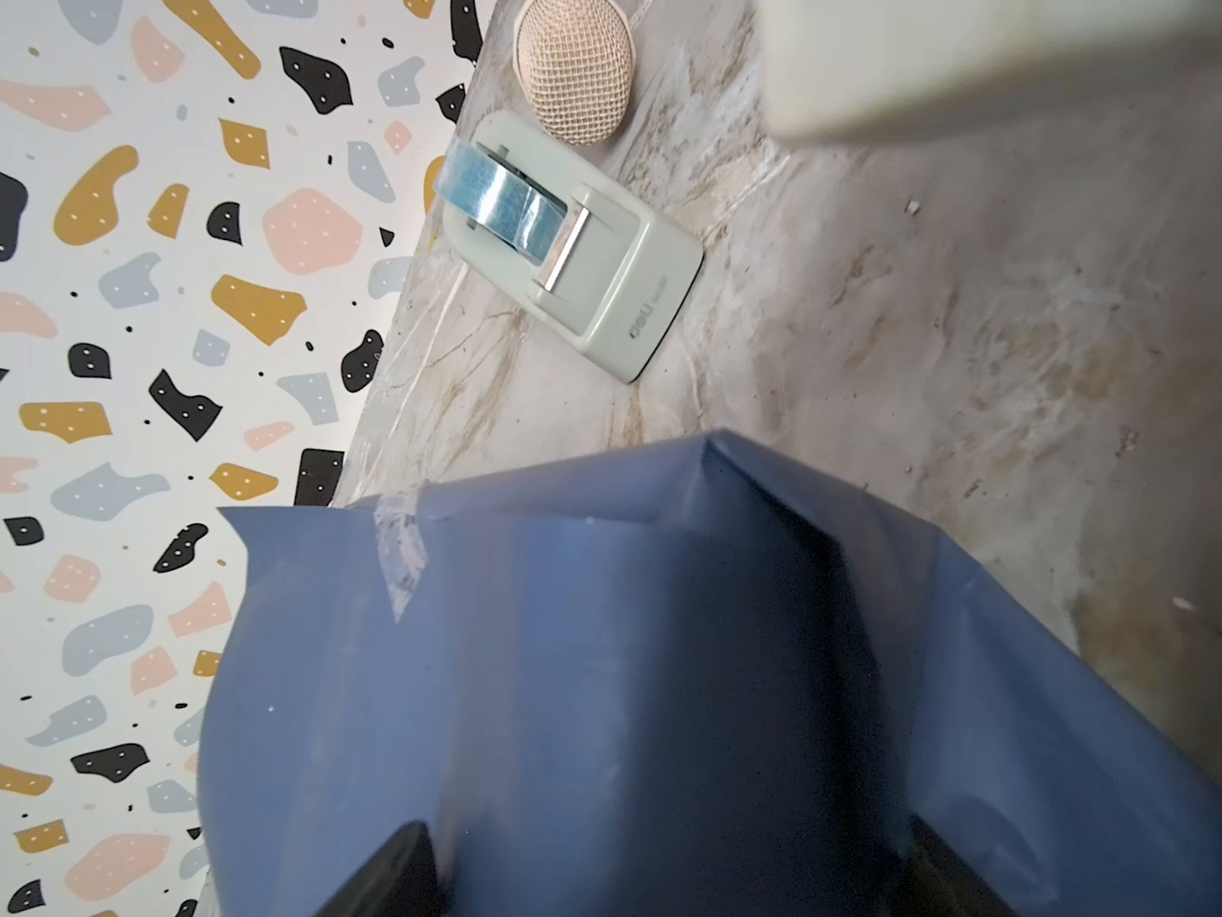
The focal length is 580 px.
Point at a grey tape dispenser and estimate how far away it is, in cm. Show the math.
Location: (552, 199)
Edge pixels: (445, 161), (673, 319)
Span in pixels = sqrt((673 - 445)**2 + (319 - 161)**2) = 277 px
True span ~ 10.0 cm
Distance from the camera = focal length * true span / span in pixels = 580 * 10.0 / 277 = 20.9 cm
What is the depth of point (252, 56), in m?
0.38
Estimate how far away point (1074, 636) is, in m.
0.10
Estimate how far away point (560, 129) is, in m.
0.23
